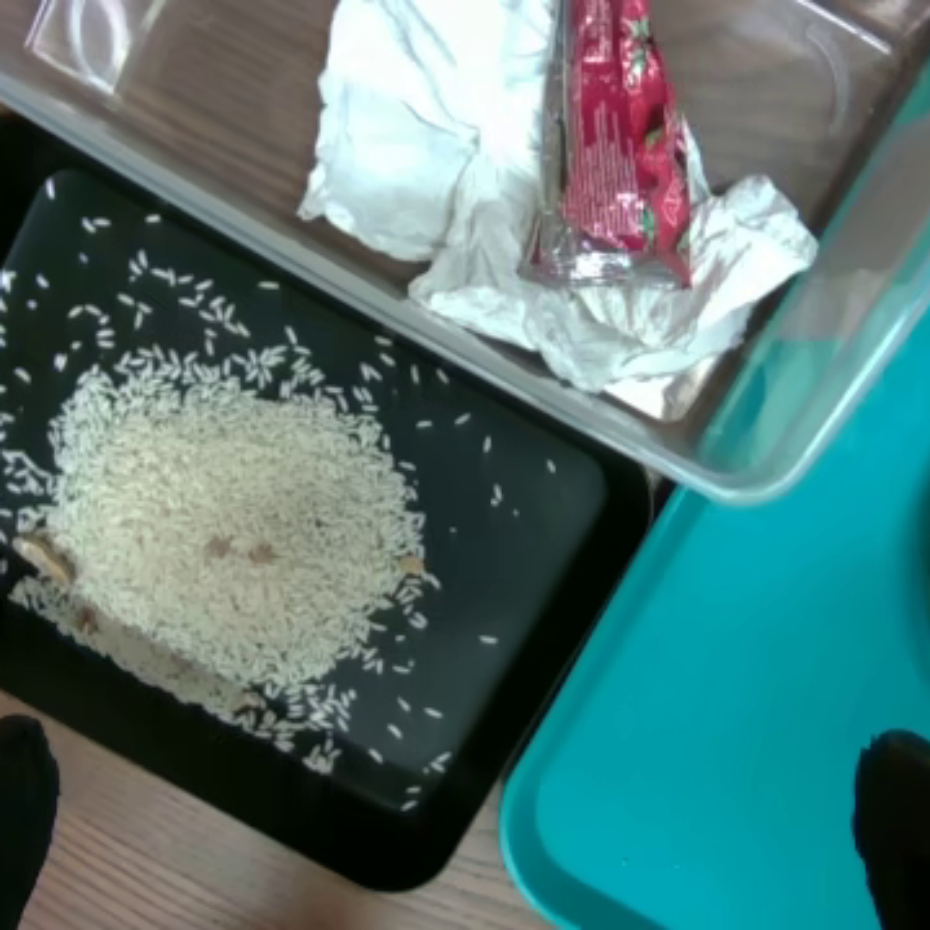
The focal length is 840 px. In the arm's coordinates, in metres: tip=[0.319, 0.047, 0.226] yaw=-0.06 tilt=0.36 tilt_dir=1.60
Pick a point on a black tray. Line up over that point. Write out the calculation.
Black tray: pixel (386, 843)
Where the gripper would land: (478, 499)
Error right in the image ≈ -0.034 m
Error up in the image ≈ -0.136 m
Image right, in the arm's axes = (cos(yaw), sin(yaw)) = (cos(-0.06), sin(-0.06)) = (0.998, -0.060)
Image up, in the arm's axes = (-sin(yaw), cos(yaw)) = (0.060, 0.998)
Move = error right * image right + error up * image up = -0.034 * (0.998, -0.060) + (-0.136) * (0.060, 0.998) = (-0.042, -0.134) m
Goal = tip + move = (0.319, 0.047) + (-0.042, -0.134) = (0.277, -0.087) m
Distance to move = sqrt((-0.042)^2 + (-0.134)^2) = 0.140 m
Lined up already (within 0.02 m)? 0.140 >= 0.02, so no
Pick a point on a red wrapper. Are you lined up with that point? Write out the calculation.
Red wrapper: pixel (608, 236)
Where the gripper would land: (478, 499)
Error right in the image ≈ 0.040 m
Error up in the image ≈ 0.091 m
Image right, in the arm's axes = (cos(yaw), sin(yaw)) = (cos(-0.06), sin(-0.06)) = (0.998, -0.060)
Image up, in the arm's axes = (-sin(yaw), cos(yaw)) = (0.060, 0.998)
Move = error right * image right + error up * image up = 0.040 * (0.998, -0.060) + 0.091 * (0.060, 0.998) = (0.045, 0.088) m
Goal = tip + move = (0.319, 0.047) + (0.045, 0.088) = (0.364, 0.135) m
Distance to move = sqrt(0.045^2 + 0.088^2) = 0.099 m
Lined up (within 0.02 m)? 0.099 >= 0.02, so no
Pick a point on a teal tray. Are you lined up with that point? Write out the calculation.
Teal tray: pixel (758, 660)
Where the gripper would land: (478, 499)
Error right in the image ≈ 0.110 m
Error up in the image ≈ -0.061 m
Image right, in the arm's axes = (cos(yaw), sin(yaw)) = (cos(-0.06), sin(-0.06)) = (0.998, -0.060)
Image up, in the arm's axes = (-sin(yaw), cos(yaw)) = (0.060, 0.998)
Move = error right * image right + error up * image up = 0.110 * (0.998, -0.060) + (-0.061) * (0.060, 0.998) = (0.106, -0.067) m
Goal = tip + move = (0.319, 0.047) + (0.106, -0.067) = (0.425, -0.020) m
Distance to move = sqrt(0.106^2 + (-0.067)^2) = 0.125 m
Lined up (within 0.02 m)? 0.125 >= 0.02, so no
